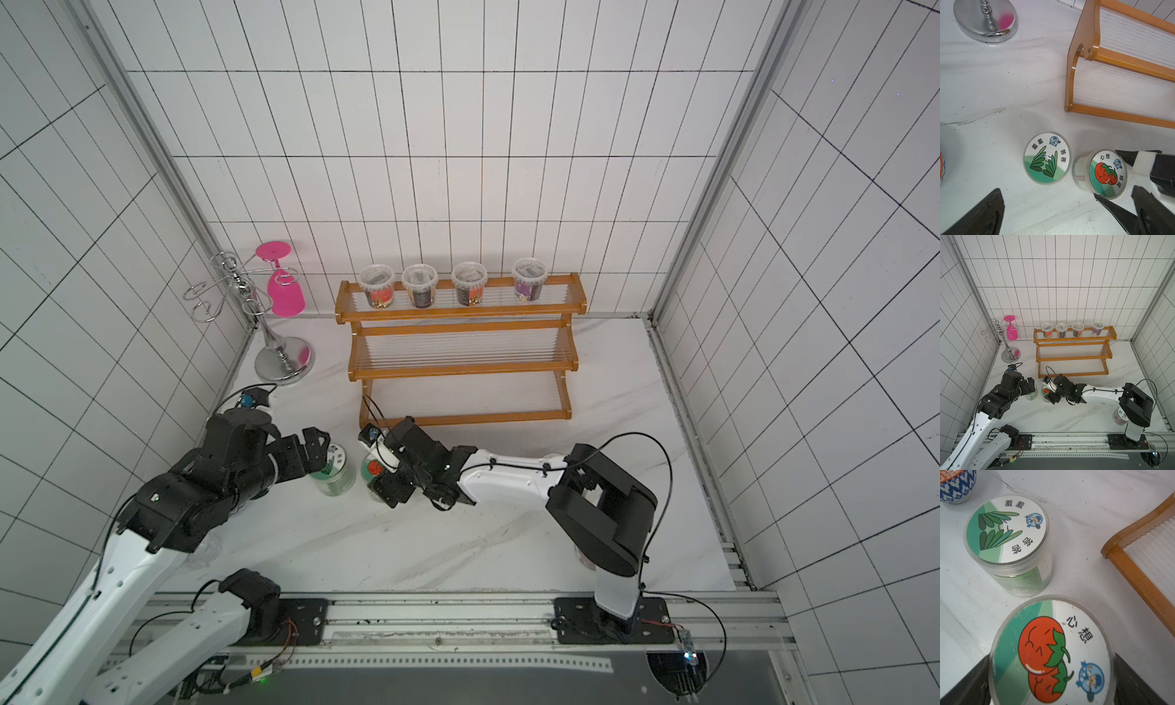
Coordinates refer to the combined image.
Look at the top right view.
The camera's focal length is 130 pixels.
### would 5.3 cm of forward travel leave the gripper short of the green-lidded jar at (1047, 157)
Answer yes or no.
yes

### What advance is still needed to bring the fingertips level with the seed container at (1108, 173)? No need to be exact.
Estimated 11 cm.

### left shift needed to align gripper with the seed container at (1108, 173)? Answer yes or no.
no

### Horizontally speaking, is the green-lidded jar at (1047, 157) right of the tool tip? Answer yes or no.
no

